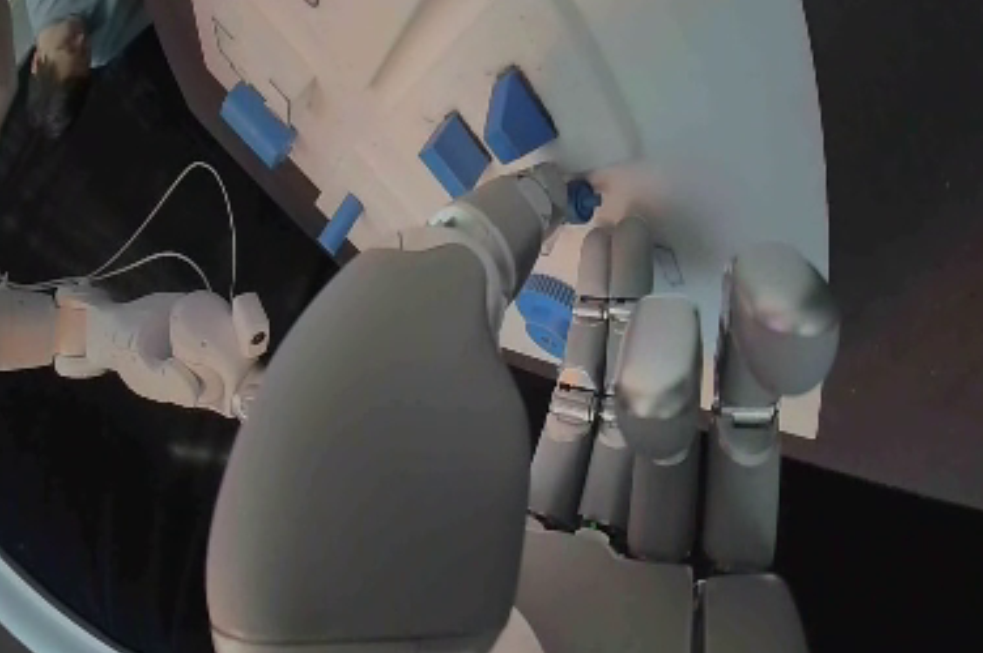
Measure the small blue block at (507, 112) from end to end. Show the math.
Actual span ≈ 1.9 cm
Edges: (492, 89), (531, 151)
Span in the image = √((531 − 492)² + (151 − 89)²) = 73 px
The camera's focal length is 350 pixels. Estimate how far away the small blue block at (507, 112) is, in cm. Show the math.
Depth = focal length × actual span / span in the image = 350 × 1.9 / 73 = 9.1 cm
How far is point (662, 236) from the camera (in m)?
0.124
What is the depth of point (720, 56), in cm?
6.6
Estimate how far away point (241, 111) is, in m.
0.203
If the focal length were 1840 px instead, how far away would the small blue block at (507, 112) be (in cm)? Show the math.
Depth = focal length × actual span / span in the image = 1840 × 1.9 / 73 = 47.9 cm
